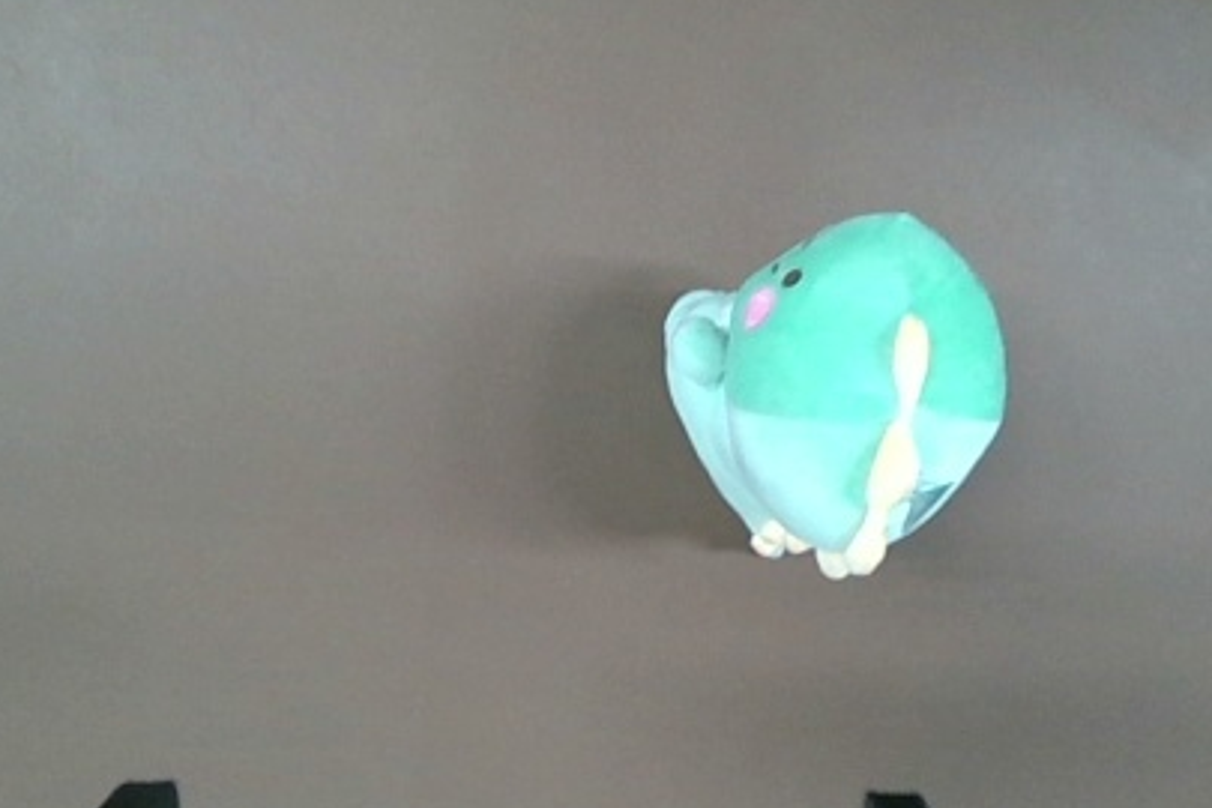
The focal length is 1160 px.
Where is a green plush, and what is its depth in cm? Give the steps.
Location: (836, 384)
Endpoints: (784, 252), (914, 528)
Size in pixels = √((914 − 784)² + (528 − 252)²) = 305 px
True size ≈ 11.1 cm
Depth = focal length × true size ÷ size in pixels = 1160 × 11.1 ÷ 305 = 42.2 cm
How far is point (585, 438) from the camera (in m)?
0.578
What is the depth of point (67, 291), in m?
0.556
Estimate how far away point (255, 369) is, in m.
0.565
